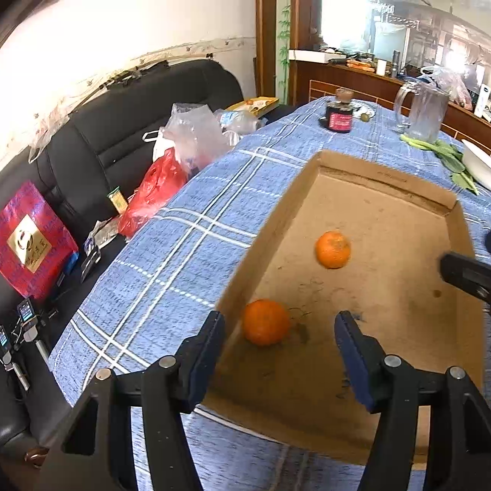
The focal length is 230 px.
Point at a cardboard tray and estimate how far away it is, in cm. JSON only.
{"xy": [288, 391], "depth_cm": 14.4}
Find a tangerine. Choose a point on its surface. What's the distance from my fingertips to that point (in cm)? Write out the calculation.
Where the fingertips would meet: pixel (280, 314), depth ≈ 13.1 cm
Tangerine: pixel (265, 321), depth ≈ 15.1 cm
Forward = object depth − fingertip depth = 15.1 − 13.1 = 2.0 cm
Right of the fingertips ≈ -1.0 cm
Down from the fingertips ≈ 1.0 cm
Straight-line distance = √(forward² + right² + down²) = √(2.0² + (-1.0)² + 1.0²) = 2.4 cm
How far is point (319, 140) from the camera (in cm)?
36.9
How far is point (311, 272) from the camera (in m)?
0.205
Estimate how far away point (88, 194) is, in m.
0.639
